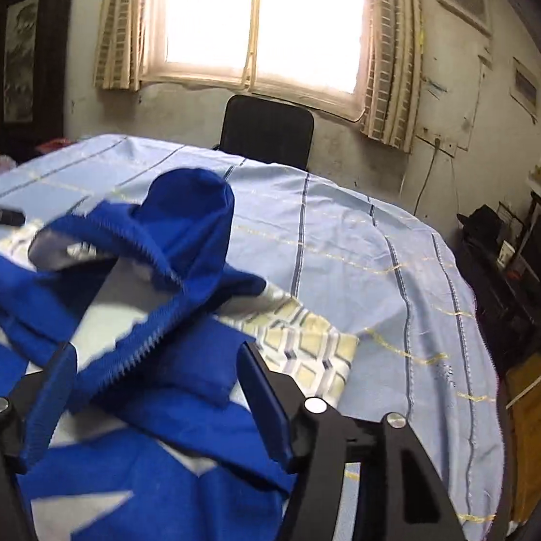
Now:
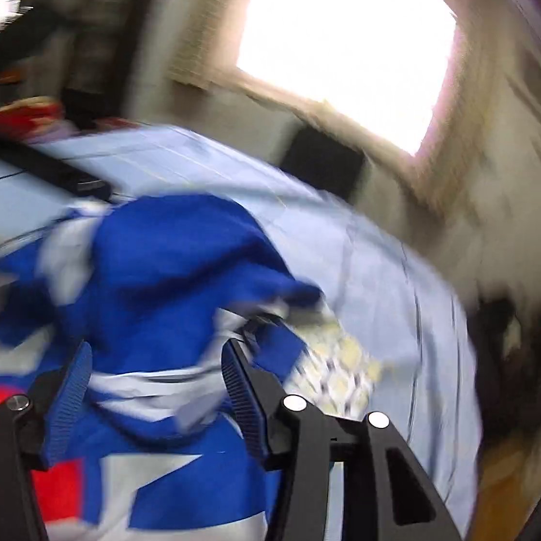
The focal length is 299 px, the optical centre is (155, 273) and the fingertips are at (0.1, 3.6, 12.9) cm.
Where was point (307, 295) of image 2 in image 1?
[250, 282]
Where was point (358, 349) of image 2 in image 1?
[324, 324]
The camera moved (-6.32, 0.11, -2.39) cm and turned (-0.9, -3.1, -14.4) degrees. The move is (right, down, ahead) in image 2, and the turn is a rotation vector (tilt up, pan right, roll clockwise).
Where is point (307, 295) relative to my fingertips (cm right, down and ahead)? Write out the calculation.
In image 1: (250, 282)
Lens distortion: too large to triangulate
Estimated depth ≈ 25.8 cm
Right of the camera ≈ 14.5 cm
Down from the camera ≈ 2.1 cm
From the fingertips = (right, down, depth) - fingertips = (14.5, 2.1, 25.8) - (0.1, 3.6, 12.9) = (14.4, -1.5, 12.9) cm
Between the fingers? no
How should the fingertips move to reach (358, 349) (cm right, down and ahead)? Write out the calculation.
In image 1: (324, 324)
Lens distortion: too large to triangulate
Estimated depth ≈ 24.1 cm
Right of the camera ≈ 20.3 cm
Down from the camera ≈ 7.6 cm
From the fingertips = (right, down, depth) - fingertips = (20.3, 7.6, 24.1) - (0.1, 3.6, 12.9) = (20.2, 4.0, 11.2) cm
Between the fingers? no
